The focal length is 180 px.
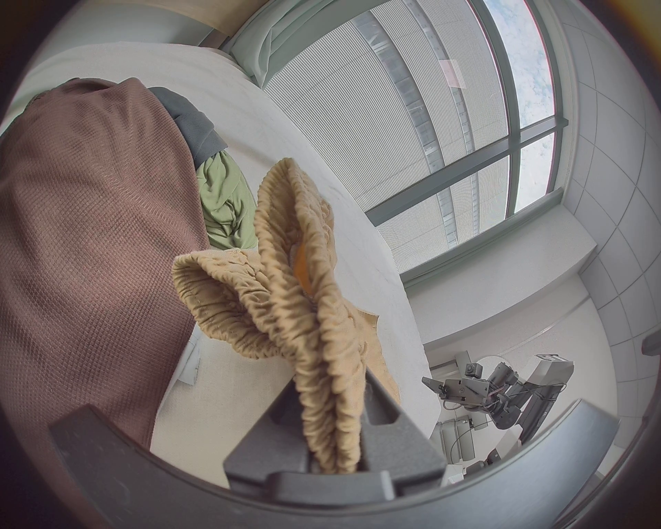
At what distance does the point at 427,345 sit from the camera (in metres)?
1.88

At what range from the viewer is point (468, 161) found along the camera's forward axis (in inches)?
44.29

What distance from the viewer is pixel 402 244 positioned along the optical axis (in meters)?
1.83

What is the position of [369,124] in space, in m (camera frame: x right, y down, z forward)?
(0.252, -0.899, 0.945)

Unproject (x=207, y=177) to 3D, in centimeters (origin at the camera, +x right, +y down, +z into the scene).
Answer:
(-14.3, -10.2, 16.8)

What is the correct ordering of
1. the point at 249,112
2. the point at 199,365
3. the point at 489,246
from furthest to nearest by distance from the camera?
1. the point at 489,246
2. the point at 249,112
3. the point at 199,365

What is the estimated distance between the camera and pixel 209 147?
17.0cm

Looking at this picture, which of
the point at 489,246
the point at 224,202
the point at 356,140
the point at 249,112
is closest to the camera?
the point at 224,202

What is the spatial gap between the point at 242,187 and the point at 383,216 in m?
1.41

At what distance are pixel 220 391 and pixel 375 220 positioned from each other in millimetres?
1545

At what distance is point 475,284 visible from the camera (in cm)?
167.8

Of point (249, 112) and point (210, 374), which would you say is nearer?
point (210, 374)

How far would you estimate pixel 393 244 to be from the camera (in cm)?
180.7

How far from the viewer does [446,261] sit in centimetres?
182.9

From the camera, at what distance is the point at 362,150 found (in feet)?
3.57

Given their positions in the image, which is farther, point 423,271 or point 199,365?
point 423,271

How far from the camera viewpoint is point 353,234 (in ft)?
2.38

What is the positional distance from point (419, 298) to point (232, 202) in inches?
88.99

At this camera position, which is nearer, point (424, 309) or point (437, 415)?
point (437, 415)

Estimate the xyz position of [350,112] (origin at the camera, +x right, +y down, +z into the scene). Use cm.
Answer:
(12.4, -92.4, 87.3)

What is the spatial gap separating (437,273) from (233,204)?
2275 mm

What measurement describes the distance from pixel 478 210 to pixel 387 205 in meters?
1.11
